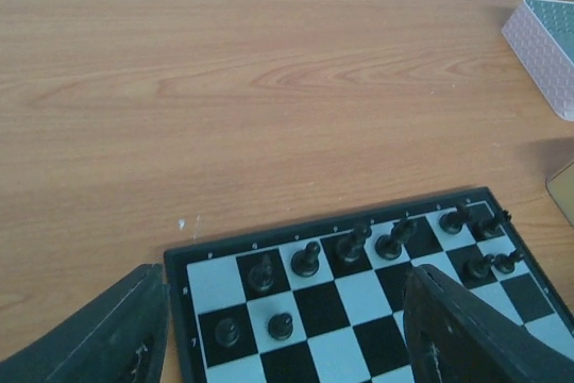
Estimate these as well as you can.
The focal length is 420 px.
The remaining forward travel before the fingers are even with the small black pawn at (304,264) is 15 cm.
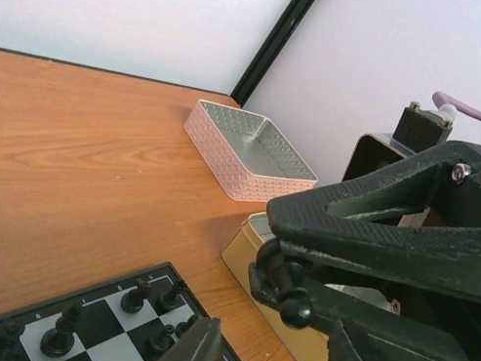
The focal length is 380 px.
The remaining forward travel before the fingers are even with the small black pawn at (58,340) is 11 cm.
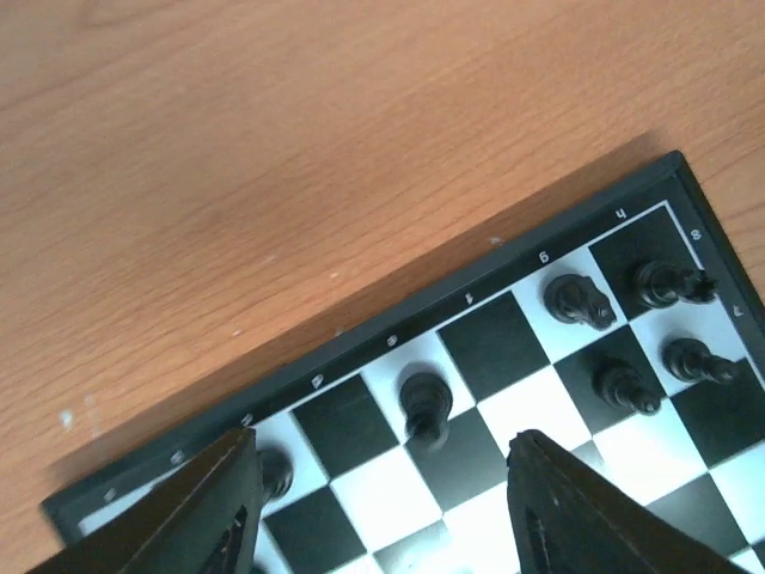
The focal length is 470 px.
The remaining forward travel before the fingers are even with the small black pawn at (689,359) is 7 cm.
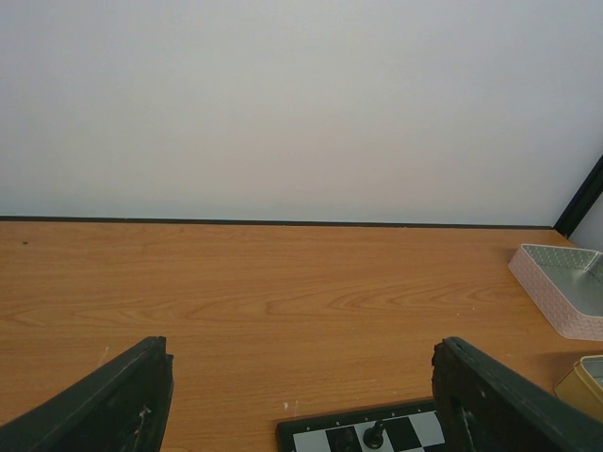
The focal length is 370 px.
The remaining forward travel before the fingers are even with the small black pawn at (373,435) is 17 cm.
